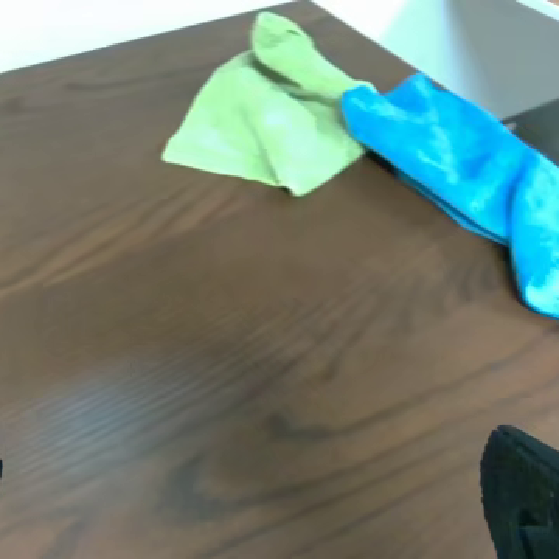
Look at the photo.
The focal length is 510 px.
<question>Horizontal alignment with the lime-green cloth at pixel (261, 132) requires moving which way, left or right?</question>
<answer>Right</answer>
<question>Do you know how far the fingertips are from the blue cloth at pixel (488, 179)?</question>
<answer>Roughly 41.1 cm</answer>
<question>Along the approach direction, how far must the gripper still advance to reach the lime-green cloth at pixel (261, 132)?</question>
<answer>Roughly 43.7 cm</answer>
